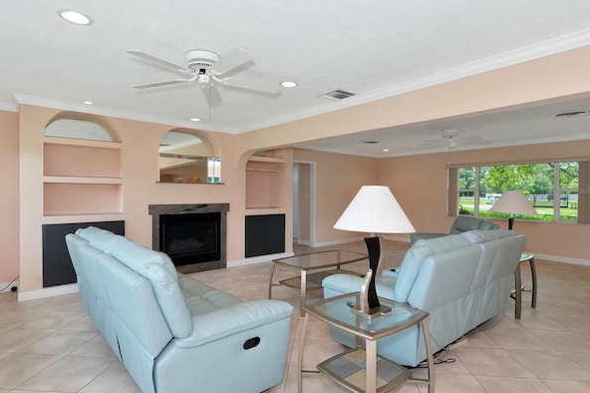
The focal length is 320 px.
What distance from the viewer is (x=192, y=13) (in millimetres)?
1992

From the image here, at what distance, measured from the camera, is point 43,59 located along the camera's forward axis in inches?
107

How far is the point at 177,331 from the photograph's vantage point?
5.67 ft

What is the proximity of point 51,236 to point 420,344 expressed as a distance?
4314mm

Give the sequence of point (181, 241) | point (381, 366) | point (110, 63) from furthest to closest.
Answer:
point (181, 241), point (110, 63), point (381, 366)

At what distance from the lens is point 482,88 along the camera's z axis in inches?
108

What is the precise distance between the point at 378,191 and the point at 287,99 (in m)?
2.24

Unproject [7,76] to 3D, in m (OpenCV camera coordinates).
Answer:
(-2.83, -1.18, 3.14)

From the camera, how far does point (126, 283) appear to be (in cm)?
170

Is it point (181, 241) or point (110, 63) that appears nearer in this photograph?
point (110, 63)

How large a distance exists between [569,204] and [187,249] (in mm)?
7128

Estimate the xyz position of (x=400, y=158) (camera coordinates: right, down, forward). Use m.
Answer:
(2.86, -1.05, 8.76)

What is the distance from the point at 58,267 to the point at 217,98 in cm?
308

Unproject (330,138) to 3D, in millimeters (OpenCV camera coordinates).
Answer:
(462, -767, 4210)

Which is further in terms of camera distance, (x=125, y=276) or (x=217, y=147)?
(x=217, y=147)

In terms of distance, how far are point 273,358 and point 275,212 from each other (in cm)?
417

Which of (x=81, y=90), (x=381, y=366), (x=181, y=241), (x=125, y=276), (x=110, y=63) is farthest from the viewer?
(x=181, y=241)

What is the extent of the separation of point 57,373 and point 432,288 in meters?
2.73

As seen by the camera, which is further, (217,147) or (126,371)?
(217,147)

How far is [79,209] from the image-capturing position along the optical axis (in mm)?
4572

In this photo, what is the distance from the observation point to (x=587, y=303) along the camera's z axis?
12.7 ft

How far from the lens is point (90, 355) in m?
2.61

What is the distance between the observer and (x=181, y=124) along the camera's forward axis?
5039 millimetres
